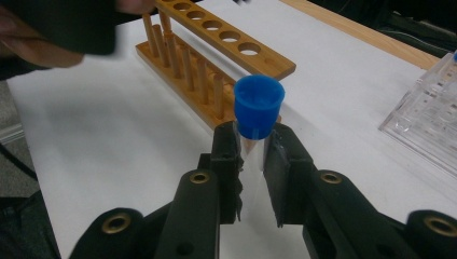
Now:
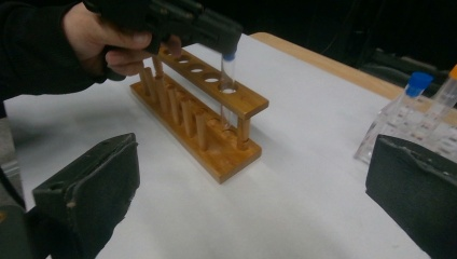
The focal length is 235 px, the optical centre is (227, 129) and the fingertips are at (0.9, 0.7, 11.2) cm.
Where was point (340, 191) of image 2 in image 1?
[363, 164]
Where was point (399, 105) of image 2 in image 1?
[441, 72]
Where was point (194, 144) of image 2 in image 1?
[209, 111]
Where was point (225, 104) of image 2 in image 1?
[247, 67]
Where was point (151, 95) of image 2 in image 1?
[160, 57]
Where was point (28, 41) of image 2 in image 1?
out of view
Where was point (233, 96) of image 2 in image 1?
[256, 58]
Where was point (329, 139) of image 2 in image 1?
[352, 109]
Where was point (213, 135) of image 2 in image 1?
[229, 102]
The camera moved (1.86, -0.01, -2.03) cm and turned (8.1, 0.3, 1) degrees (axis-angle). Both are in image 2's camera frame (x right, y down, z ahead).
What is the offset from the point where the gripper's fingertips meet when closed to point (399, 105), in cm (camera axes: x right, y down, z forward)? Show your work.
Same point in image 1: (441, 72)
Lens distortion: small
Corrected for the turn = (441, 72) rotated by (-8.1, -0.3, -1) degrees = (433, 103)
Shift in x = 433 − 399 = 34 px
Pixels from centre = 433 − 227 = 206 px
Depth = (focal length × move right − pixels from centre × move ahead) / shift = (235 × 1.86 − 206 × (-2.03)) / 34 = (437.1 − (-418.18)) / 34 = 855.28 / 34 = 25.2 cm
Right of the camera ≈ 18.7 cm
Down from the camera ≈ -2.6 cm
From the fingertips = (right, down, depth) − fingertips = (18.7, -2.6, 25.2) − (0.9, 0.7, 11.2) = (17.8, -3.3, 14.0) cm
Would closing now pinch that exact spot? no
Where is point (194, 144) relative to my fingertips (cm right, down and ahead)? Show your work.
Same point in image 1: (209, 111)
Lens distortion: small
Corrected for the turn = (209, 111) rotated by (-8.1, -0.3, -1) degrees = (208, 145)
Shift in x = 208 − 194 = 14 px
Pixels from centre = 208 − 227 = -19 px
Depth = (focal length × move right − pixels from centre × move ahead) / shift = (235 × 1.86 − (-19) × (-2.03)) / 14 = (437.1 − 38.57) / 14 = 398.53 / 14 = 28.5 cm
Right of the camera = (x − centre x) × depth / focal length = (194 − 227) × 28.5 / 235 = -4.0 cm
Down from the camera = (y − centre y) × depth / focal length = (144 − 129) × 28.5 / 235 = 1.8 cm
From the fingertips = (right, down, depth) − fingertips = (-4.0, 1.8, 28.5) − (0.9, 0.7, 11.2) = (-4.9, 1.1, 17.3) cm
Would closing now pinch that exact spot? no
